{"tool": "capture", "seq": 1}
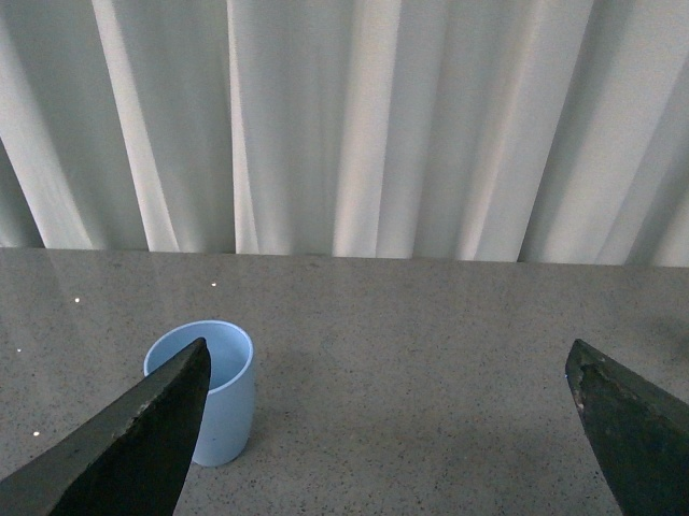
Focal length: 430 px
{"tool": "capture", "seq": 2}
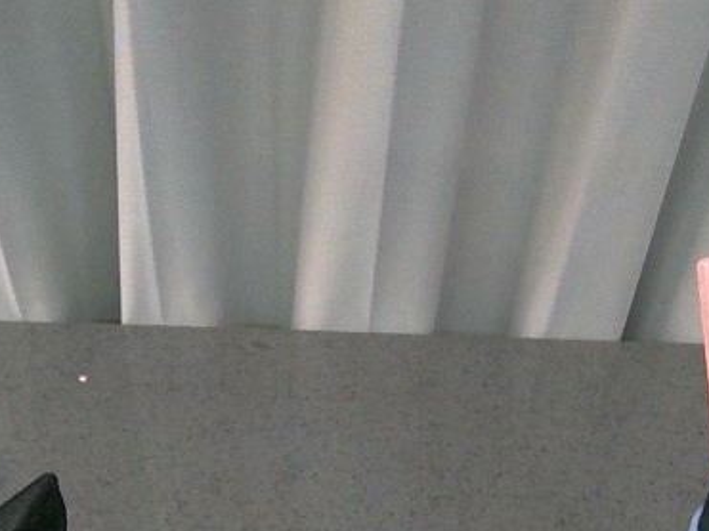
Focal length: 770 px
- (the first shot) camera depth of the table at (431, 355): 47.7cm.
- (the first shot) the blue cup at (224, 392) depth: 29.9cm.
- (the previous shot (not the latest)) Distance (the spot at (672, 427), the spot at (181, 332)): 33.3cm.
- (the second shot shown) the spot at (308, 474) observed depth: 48.6cm.
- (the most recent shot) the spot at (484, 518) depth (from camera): 46.1cm.
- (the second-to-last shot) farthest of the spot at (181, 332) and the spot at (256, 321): The spot at (256, 321).
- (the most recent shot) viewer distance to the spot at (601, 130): 56.7cm.
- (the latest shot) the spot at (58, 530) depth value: 9.2cm.
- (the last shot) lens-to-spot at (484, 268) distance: 65.6cm.
